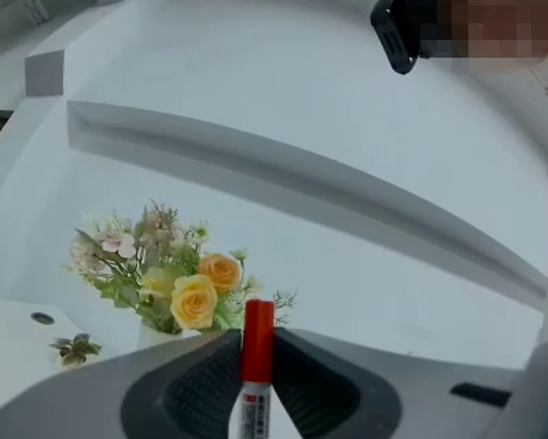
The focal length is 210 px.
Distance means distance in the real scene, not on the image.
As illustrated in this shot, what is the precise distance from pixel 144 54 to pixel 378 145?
1.096 meters

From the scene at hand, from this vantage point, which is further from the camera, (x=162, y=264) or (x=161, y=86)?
(x=161, y=86)

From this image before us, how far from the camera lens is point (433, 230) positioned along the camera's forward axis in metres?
0.764

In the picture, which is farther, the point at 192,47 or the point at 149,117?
the point at 192,47

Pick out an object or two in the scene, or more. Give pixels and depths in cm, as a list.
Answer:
- red-capped white pen (254, 414): 8.4 cm

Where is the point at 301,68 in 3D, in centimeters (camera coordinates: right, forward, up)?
(12.4, 76.4, 62.8)

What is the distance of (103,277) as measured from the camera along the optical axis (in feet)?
0.651

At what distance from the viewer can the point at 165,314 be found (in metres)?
0.201

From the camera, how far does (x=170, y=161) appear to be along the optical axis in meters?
0.734

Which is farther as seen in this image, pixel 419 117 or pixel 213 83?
pixel 419 117

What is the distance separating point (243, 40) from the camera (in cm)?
80.9

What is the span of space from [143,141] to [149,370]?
0.943 meters

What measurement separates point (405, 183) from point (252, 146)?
52.6 cm

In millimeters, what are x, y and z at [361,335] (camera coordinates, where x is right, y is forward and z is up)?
(296, 605, -375)

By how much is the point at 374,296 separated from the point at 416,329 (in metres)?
0.230

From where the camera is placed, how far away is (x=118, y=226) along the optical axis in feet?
0.689

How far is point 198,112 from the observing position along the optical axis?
63.2 centimetres

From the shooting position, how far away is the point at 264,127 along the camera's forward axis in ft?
2.082
